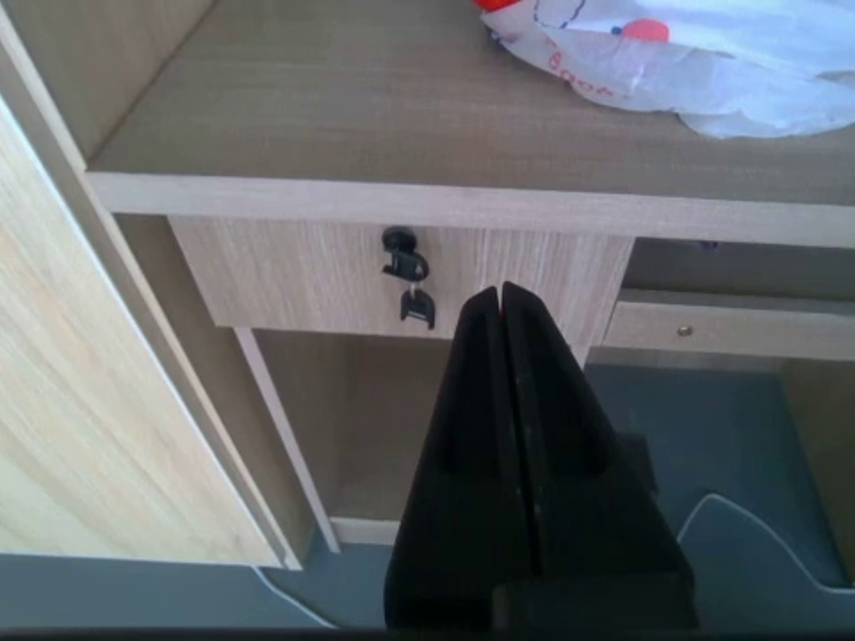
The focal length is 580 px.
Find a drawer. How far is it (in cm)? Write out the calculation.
Pixel: (289, 275)
Endpoints: (192, 271), (617, 291)
Apparent span = √((617 − 192)² + (291 − 271)²) = 425 px
Actual span ≈ 29.1 cm
Distance from the camera = focal length × actual span ÷ apparent span = 580 × 29.1 ÷ 425 = 39.7 cm
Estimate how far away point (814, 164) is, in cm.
33.8
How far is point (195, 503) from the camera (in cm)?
63.6
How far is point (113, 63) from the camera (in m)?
0.346
